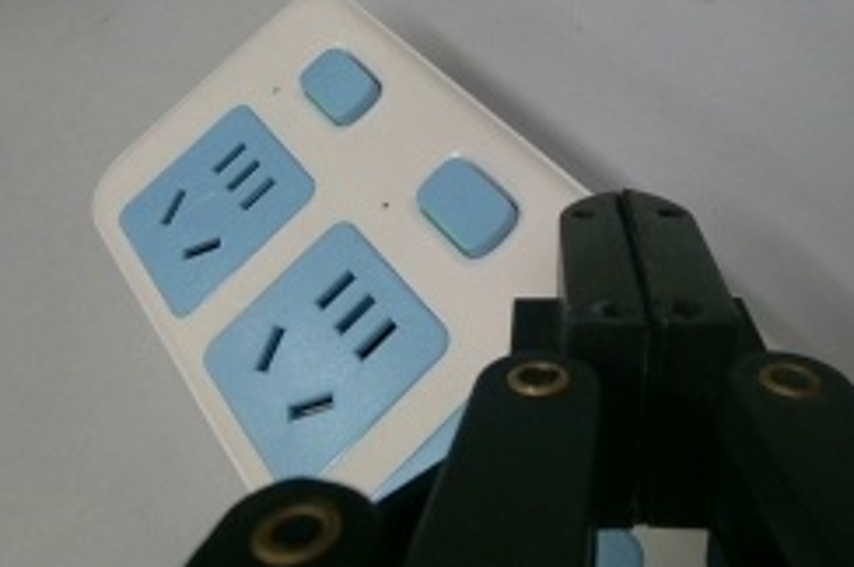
Measured from the camera, the blue button is 0.12 m away.
